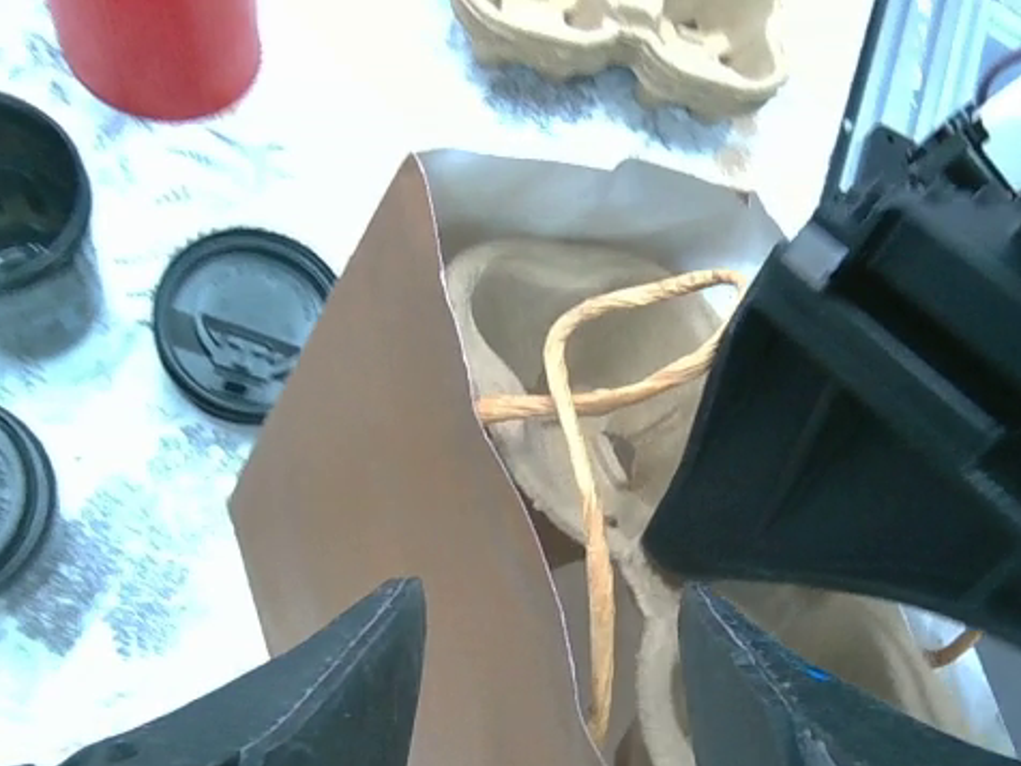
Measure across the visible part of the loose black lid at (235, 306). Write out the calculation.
Physical span ≈ 9.5 cm
Edges: (192, 401), (270, 232)
Apparent span = sqrt((270 - 192)^2 + (401 - 232)^2) = 186 px
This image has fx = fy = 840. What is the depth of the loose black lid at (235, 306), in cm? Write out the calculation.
Depth = focal length * physical span / apparent span = 840 * 9.5 / 186 = 42.9 cm
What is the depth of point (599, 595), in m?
0.182
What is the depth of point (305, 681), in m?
0.097
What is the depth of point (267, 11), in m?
0.497
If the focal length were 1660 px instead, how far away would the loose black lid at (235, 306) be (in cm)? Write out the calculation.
Depth = focal length * physical span / apparent span = 1660 * 9.5 / 186 = 84.8 cm
